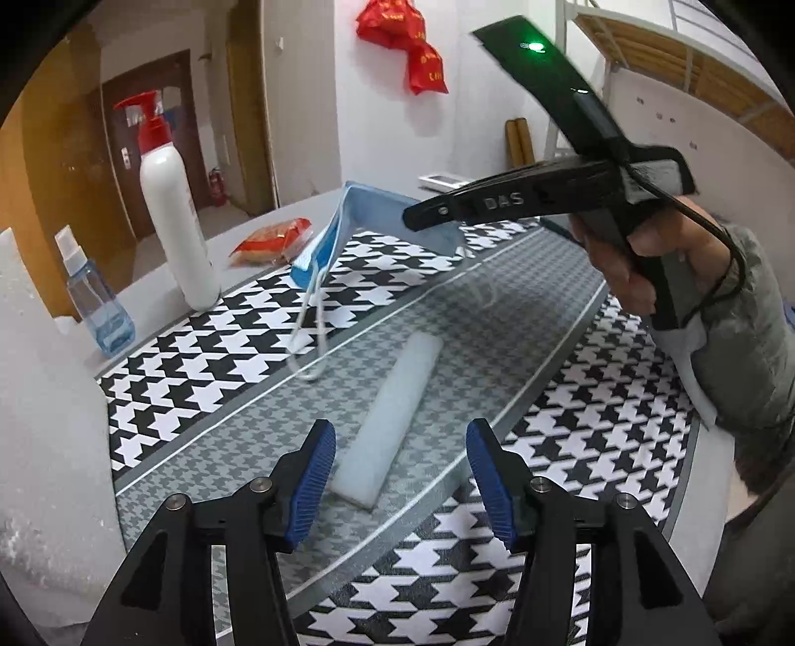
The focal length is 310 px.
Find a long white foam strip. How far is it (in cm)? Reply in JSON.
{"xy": [365, 463], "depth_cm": 13.2}
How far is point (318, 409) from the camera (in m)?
0.163
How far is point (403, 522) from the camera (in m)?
0.121
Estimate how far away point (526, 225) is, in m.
0.344
